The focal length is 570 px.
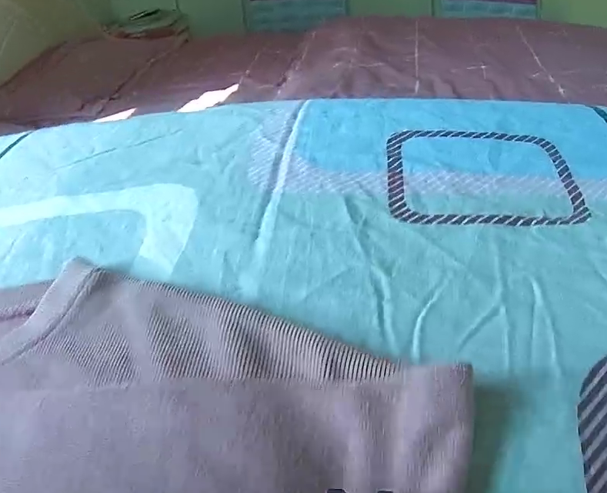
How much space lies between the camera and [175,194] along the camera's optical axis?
1.096ft

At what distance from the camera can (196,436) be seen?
18.3cm

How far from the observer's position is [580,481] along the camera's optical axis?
6.33 inches

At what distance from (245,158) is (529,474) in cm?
25.8

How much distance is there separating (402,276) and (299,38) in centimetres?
159.8

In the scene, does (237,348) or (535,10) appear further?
(535,10)

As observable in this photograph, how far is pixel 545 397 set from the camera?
0.626 ft

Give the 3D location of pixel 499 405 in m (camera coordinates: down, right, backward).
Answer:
(0.055, 0.070, -0.191)

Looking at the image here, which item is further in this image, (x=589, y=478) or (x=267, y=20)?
(x=267, y=20)

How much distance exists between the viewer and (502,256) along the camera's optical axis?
0.257m

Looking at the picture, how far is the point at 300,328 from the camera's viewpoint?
8.75 inches

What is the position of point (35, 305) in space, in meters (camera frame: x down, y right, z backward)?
(0.024, -0.133, -0.263)

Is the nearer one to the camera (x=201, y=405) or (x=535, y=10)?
(x=201, y=405)

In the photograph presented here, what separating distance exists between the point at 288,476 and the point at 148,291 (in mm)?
117

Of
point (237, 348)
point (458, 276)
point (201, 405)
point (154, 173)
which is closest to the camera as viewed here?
point (201, 405)

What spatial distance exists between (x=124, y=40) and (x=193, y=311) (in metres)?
1.892

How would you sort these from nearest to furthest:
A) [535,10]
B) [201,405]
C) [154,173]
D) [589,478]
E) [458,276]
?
[589,478] < [201,405] < [458,276] < [154,173] < [535,10]

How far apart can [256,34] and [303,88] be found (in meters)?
0.824

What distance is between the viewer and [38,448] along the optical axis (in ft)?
0.609

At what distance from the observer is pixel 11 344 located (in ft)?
0.786

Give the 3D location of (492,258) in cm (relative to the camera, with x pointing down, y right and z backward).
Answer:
(0.4, 8.7, -25.7)

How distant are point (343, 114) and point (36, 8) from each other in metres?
1.836

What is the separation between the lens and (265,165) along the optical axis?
0.348 metres
